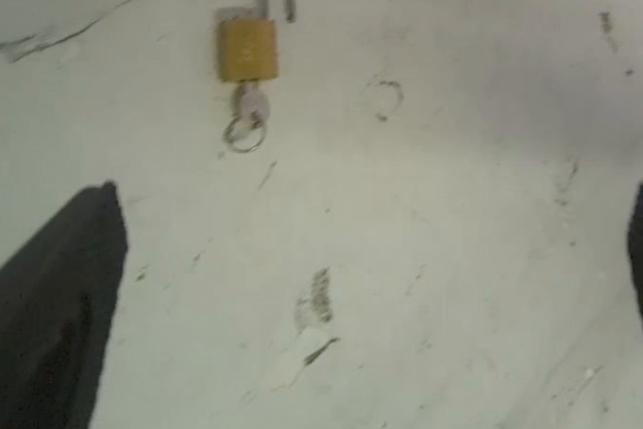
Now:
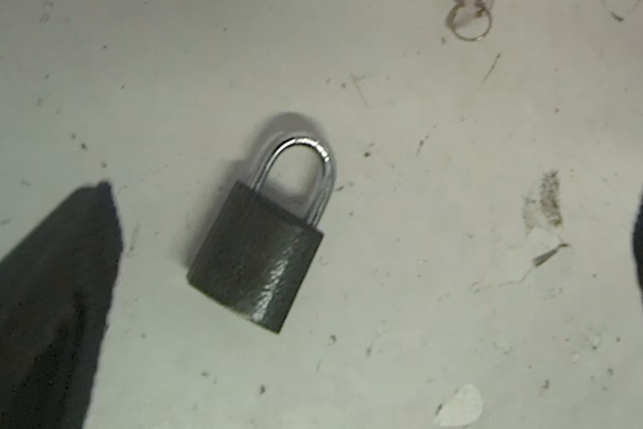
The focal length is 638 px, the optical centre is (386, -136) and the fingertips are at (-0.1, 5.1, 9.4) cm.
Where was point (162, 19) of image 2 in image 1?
out of view
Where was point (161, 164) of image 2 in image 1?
out of view
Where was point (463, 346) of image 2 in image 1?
out of view
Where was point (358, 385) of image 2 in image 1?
out of view
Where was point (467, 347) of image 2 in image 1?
out of view
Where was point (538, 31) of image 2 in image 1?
[310, 137]
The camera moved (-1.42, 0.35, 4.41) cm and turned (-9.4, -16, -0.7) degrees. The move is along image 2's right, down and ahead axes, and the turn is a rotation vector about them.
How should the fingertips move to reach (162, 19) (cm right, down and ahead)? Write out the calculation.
In image 1: out of view, so can't triangulate
Estimated depth ≈ 20.8 cm
Right of the camera ≈ -7.3 cm
Down from the camera ≈ 4.7 cm
From the fingertips = (right, down, depth) − fingertips = (-7.3, 4.7, 20.8) − (-0.1, 5.1, 9.4) = (-7.2, -0.4, 11.4) cm
Between the fingers? no
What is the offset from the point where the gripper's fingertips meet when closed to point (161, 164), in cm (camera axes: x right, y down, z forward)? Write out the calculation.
In image 1: out of view, so can't triangulate
Estimated depth ≈ 19.8 cm
Right of the camera ≈ -7.0 cm
Down from the camera ≈ 8.7 cm
From the fingertips = (right, down, depth) − fingertips = (-7.0, 8.7, 19.8) − (-0.1, 5.1, 9.4) = (-6.9, 3.6, 10.4) cm
Between the fingers? no
